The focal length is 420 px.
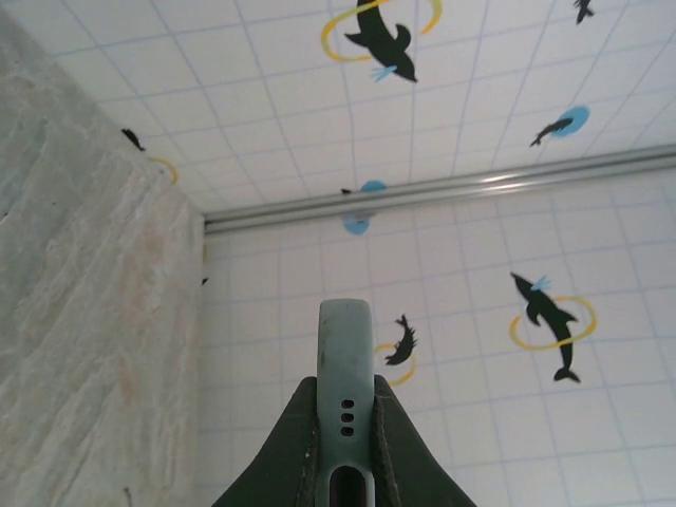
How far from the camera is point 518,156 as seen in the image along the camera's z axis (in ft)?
2.27

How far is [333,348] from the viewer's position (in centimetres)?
8.7

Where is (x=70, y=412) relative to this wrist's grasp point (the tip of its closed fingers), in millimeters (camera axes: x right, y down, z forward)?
(-243, 109, 276)

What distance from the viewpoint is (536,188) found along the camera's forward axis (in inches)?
28.73

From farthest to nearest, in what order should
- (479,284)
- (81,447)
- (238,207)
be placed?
(238,207) → (479,284) → (81,447)

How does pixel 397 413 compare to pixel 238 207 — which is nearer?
pixel 397 413

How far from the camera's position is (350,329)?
3.51 inches

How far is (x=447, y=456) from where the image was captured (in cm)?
61.4

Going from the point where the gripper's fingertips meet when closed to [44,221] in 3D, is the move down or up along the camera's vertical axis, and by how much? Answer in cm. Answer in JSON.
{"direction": "up", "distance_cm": 6.4}

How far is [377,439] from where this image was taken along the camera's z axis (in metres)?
0.07

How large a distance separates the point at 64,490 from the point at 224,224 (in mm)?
489

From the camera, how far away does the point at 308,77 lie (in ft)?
1.62

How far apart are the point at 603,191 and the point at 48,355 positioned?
82.9 centimetres

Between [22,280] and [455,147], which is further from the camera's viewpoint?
[455,147]

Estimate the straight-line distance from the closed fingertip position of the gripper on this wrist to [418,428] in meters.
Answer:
0.60

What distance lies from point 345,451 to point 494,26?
500 mm

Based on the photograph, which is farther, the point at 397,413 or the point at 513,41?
the point at 513,41

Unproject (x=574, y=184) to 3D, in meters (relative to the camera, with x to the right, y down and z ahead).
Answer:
(0.417, -0.125, 0.723)

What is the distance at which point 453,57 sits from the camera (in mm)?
485

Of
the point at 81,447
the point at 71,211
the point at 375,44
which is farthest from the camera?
the point at 375,44

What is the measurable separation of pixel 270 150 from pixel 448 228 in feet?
1.10

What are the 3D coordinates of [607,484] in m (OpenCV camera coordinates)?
(0.381, 0.322, 0.576)

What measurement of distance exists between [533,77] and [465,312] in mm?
359

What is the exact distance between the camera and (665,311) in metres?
0.64

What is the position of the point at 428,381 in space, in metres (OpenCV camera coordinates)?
(0.145, 0.199, 0.653)

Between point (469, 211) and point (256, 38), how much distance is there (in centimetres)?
46.9

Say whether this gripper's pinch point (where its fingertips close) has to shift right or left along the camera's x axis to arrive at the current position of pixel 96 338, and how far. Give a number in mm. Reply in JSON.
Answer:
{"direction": "left", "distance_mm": 247}
